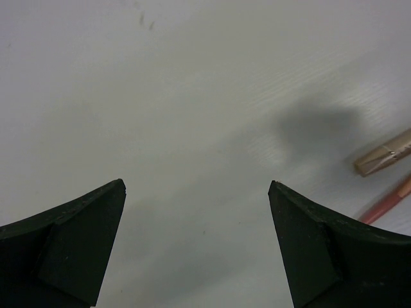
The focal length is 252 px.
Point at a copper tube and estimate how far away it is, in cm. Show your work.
Pixel: (385, 153)
Opposite edges: (381, 145), (391, 164)
Size in the image = √((391 − 381)² + (164 − 145)²) = 21 px
True size ≈ 2.1 cm
Distance = focal length × true size / size in the image = 252 × 2.1 / 21 = 25.2 cm
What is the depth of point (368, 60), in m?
0.272
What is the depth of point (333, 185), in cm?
26.8
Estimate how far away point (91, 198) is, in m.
0.110
